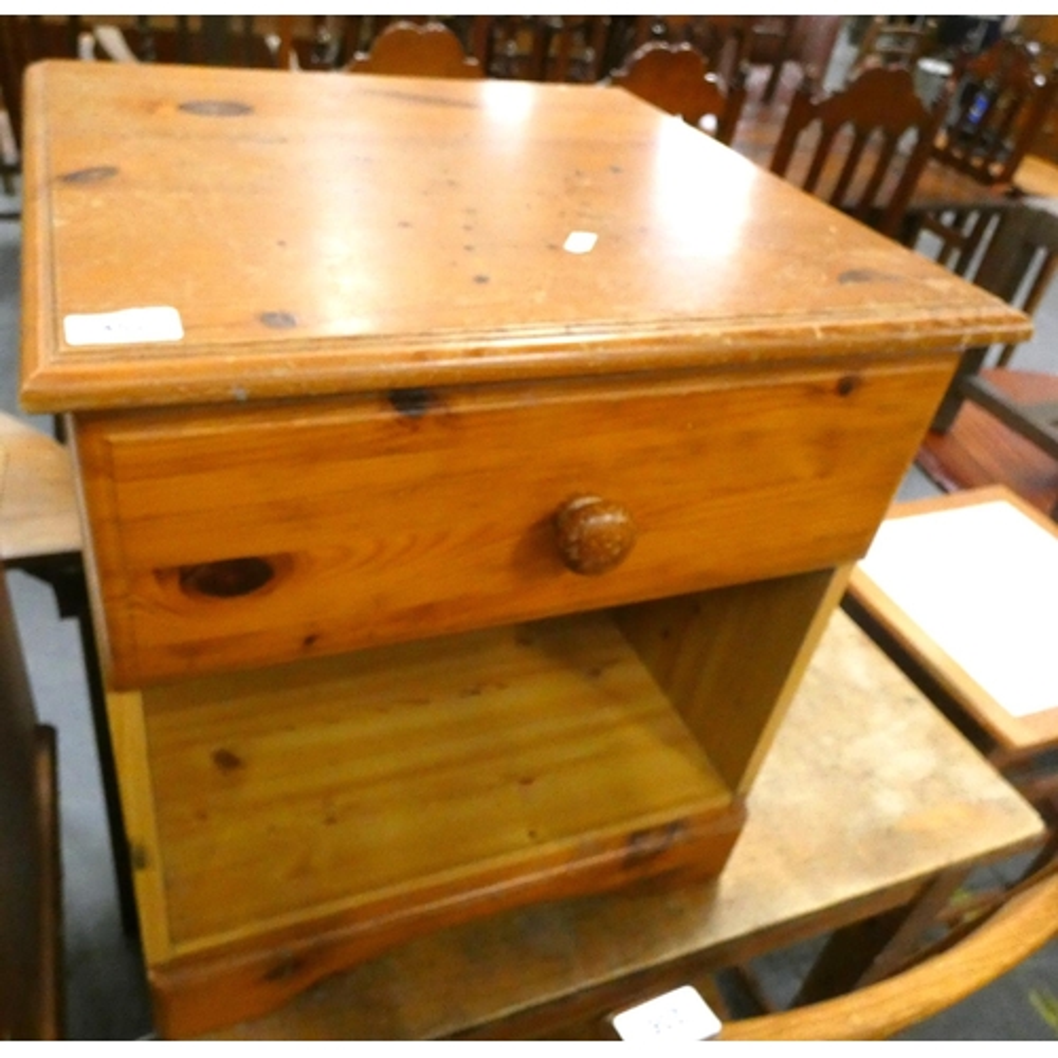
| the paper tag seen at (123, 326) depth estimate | 60 cm. |
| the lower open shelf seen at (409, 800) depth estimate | 93 cm. |
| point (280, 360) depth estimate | 61 cm. |
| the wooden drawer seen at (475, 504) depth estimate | 69 cm. |
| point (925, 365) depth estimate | 75 cm. |
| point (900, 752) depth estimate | 113 cm. |
